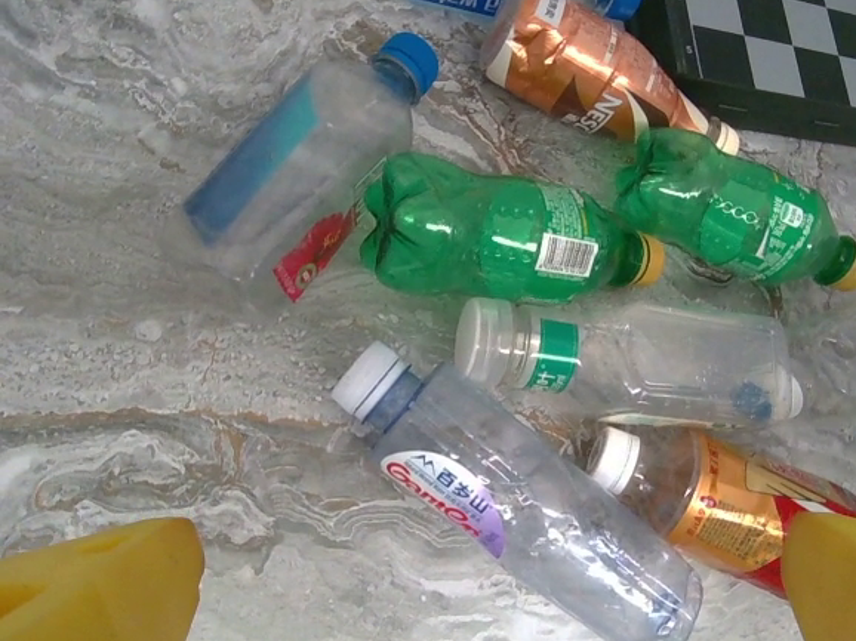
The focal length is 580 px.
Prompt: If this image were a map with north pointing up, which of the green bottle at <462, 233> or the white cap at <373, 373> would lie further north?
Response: the green bottle

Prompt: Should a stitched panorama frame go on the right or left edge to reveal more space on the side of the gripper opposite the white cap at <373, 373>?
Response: right

